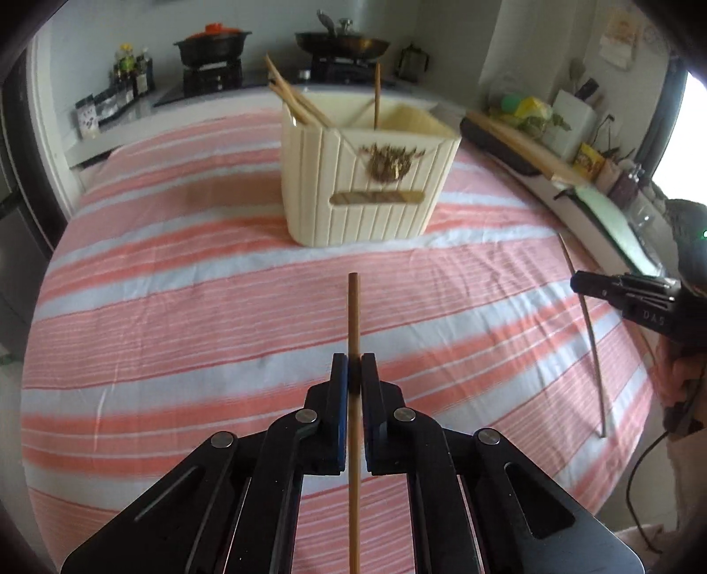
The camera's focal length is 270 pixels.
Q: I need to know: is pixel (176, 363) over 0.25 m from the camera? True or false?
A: False
